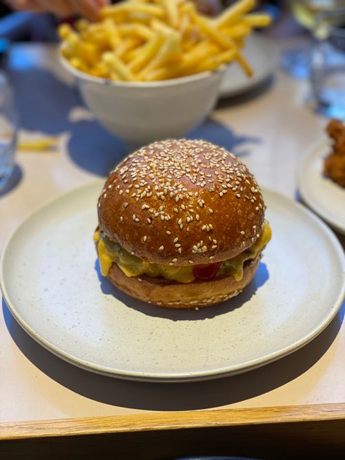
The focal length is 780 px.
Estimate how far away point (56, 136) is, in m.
0.807
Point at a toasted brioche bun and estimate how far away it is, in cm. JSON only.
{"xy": [182, 204], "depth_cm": 52.8}
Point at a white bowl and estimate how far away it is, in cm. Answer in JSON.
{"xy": [149, 104], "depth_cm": 68.4}
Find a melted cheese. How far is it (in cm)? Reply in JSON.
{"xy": [170, 271], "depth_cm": 53.5}
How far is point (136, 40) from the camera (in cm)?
70.2
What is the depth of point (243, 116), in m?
0.838
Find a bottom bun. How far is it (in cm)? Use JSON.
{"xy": [182, 290], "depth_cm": 53.1}
